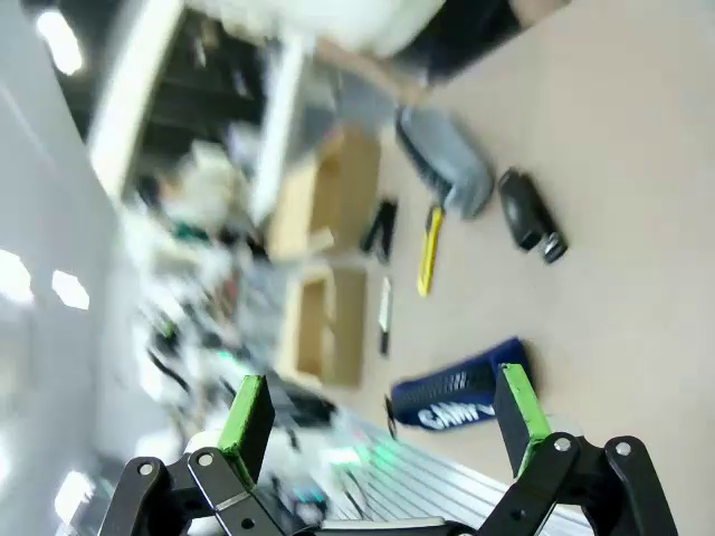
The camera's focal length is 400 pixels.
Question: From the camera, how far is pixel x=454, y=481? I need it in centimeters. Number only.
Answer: 69.6

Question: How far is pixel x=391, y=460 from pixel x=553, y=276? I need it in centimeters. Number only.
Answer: 67.9

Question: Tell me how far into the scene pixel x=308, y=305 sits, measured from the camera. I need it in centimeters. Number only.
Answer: 97.0

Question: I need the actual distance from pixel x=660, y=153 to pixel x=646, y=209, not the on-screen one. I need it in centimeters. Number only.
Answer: 5.7

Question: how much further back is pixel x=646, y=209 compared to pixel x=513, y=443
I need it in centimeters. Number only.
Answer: 20.2

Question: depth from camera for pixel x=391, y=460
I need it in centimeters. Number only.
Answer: 90.7

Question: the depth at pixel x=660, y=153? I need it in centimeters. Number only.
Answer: 29.5

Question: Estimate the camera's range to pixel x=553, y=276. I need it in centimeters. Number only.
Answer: 40.9

